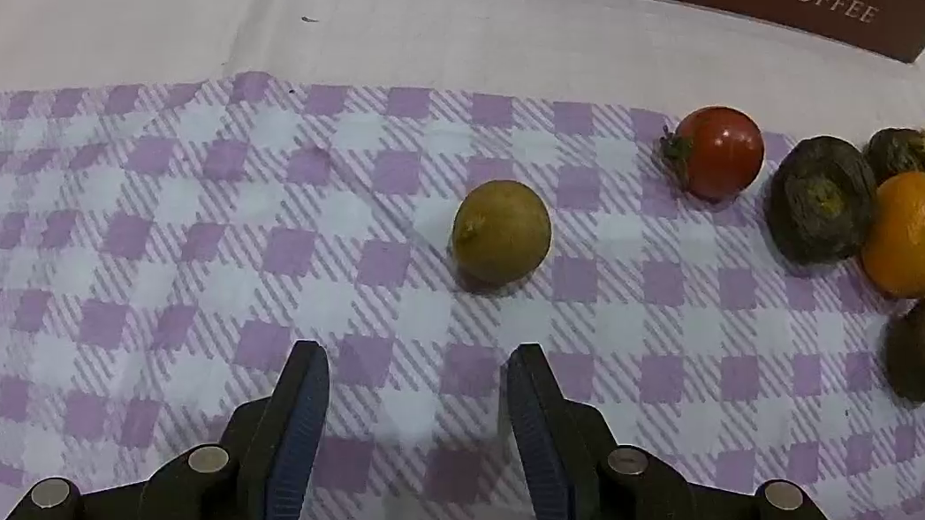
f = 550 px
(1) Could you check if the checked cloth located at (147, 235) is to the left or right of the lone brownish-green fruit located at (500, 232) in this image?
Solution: left
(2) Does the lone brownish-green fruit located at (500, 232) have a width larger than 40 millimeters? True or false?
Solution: false
